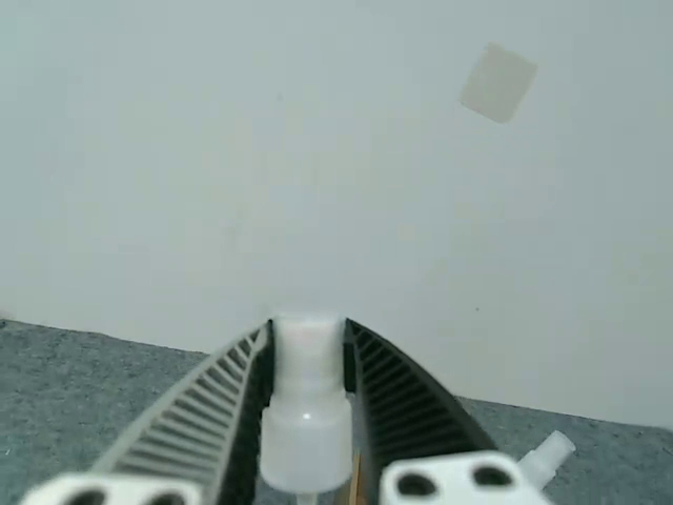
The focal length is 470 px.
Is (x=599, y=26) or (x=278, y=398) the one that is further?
(x=599, y=26)

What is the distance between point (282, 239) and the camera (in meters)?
0.46

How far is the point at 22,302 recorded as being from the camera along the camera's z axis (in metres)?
0.46

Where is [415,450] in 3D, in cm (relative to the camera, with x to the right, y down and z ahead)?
(1.4, 3.4, 8.3)

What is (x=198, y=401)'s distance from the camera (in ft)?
0.31

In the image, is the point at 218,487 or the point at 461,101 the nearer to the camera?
the point at 218,487

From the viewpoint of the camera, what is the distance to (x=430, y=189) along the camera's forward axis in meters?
0.46

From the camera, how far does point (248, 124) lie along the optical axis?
0.41 metres

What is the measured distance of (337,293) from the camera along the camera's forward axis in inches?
19.33

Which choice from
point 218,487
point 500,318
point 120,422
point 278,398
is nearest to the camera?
point 218,487

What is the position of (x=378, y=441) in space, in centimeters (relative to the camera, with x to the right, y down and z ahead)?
(0.8, 3.4, 8.7)

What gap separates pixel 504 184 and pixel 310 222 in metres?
0.19

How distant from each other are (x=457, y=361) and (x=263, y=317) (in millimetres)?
234

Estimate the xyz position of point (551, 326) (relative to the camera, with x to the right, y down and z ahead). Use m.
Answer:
(0.250, 0.080, 0.550)

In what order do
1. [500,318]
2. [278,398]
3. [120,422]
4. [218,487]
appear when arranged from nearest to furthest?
1. [218,487]
2. [278,398]
3. [120,422]
4. [500,318]

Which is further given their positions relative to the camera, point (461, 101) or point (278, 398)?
point (461, 101)

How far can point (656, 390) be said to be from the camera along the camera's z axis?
620 millimetres

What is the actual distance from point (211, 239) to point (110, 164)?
107 millimetres

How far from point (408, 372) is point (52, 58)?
40.7 cm

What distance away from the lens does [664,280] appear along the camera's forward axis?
53.9cm

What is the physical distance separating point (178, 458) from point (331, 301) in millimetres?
415

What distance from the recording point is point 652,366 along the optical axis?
60.0 centimetres

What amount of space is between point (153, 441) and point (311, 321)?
0.175 feet
